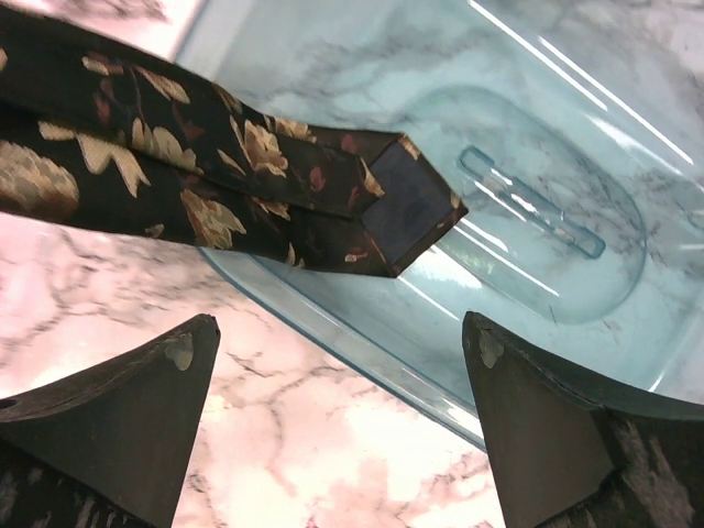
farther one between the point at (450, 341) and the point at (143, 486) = point at (450, 341)
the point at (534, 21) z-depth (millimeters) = 275
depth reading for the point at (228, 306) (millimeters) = 244
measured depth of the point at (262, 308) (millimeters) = 247
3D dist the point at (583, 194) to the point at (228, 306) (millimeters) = 231
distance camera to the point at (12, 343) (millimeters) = 229
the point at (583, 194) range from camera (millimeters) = 275
